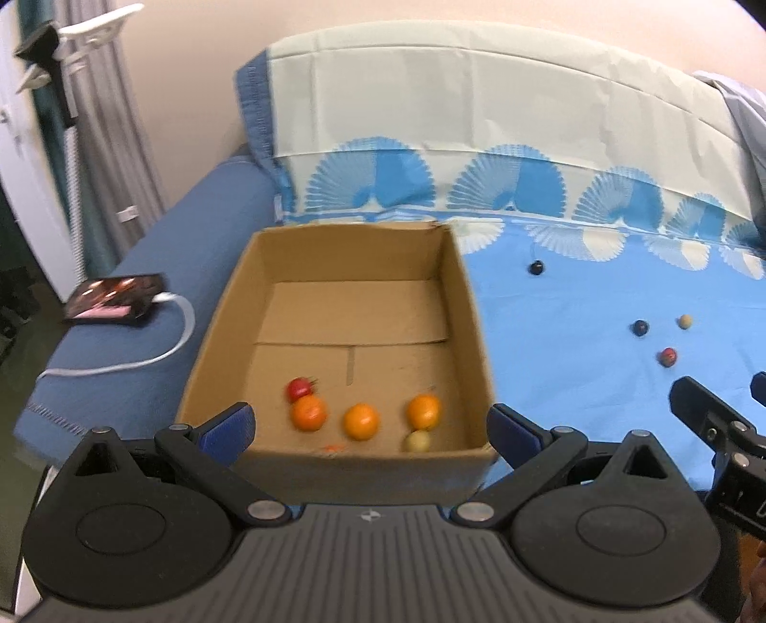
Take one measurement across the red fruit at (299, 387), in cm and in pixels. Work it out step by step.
Real size ~ 3.5 cm
Opposite edges: (285, 395), (312, 382)
Size in pixels = sqrt((312 - 285)**2 + (395 - 382)**2) = 30 px
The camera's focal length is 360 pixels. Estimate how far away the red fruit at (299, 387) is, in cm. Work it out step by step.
Distance from the camera = focal length * real size / size in pixels = 360 * 3.5 / 30 = 42.0 cm
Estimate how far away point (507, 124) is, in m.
0.598
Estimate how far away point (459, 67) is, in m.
0.545
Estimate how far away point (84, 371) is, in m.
0.274
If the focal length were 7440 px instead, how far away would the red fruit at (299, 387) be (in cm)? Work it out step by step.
Distance from the camera = focal length * real size / size in pixels = 7440 * 3.5 / 30 = 868.0 cm
